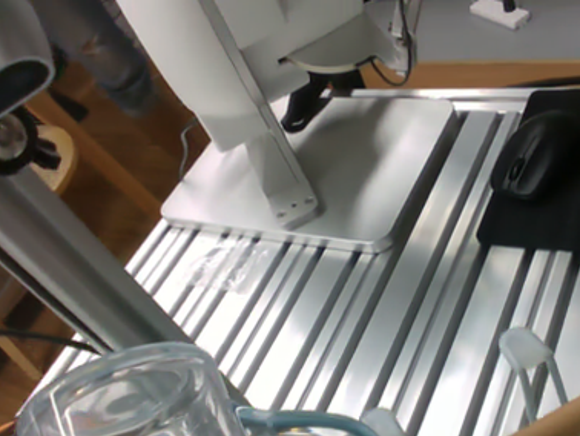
With the gripper opened to 10 centimeters, will the mouse fit between the fingers? Write 1 for yes and 0 for no.
1
How big is the mouse along its longest side? No need to be exact. Tell me briefly.
Somewhere around 9 centimeters.
